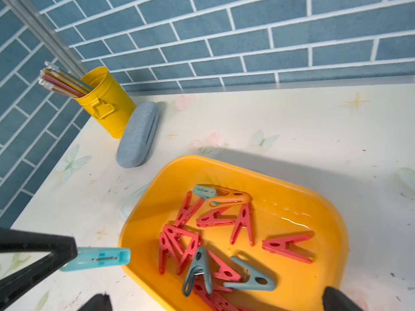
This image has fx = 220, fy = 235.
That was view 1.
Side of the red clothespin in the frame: right.
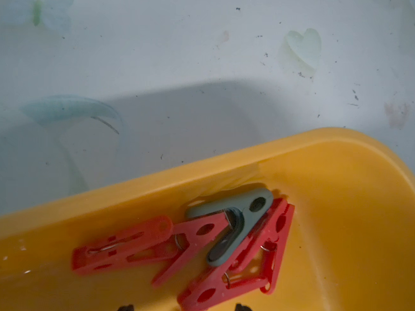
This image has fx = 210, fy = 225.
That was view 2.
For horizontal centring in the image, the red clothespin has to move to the right.
